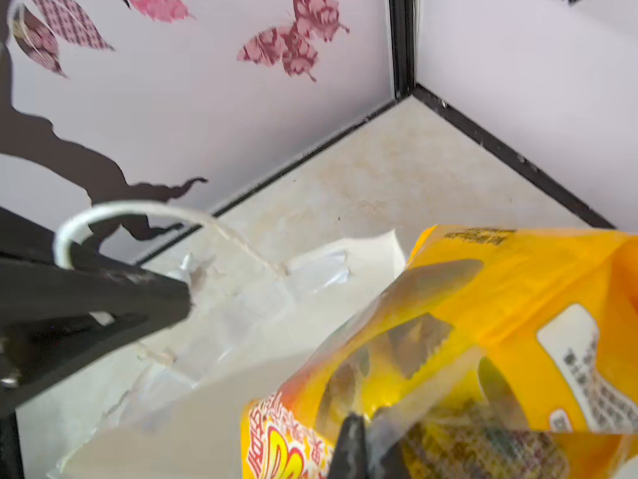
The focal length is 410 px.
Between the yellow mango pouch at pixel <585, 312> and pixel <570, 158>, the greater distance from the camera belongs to pixel <570, 158>.
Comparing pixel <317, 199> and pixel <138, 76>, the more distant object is pixel <317, 199>.
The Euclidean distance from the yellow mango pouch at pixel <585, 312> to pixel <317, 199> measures 52.7 cm.
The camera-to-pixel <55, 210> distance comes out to 59.0 cm.
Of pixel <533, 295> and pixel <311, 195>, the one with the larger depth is pixel <311, 195>.
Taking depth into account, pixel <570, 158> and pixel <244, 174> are 51.3 cm apart.
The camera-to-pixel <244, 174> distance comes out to 70.9 cm.
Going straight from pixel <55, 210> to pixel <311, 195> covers 34.2 cm.
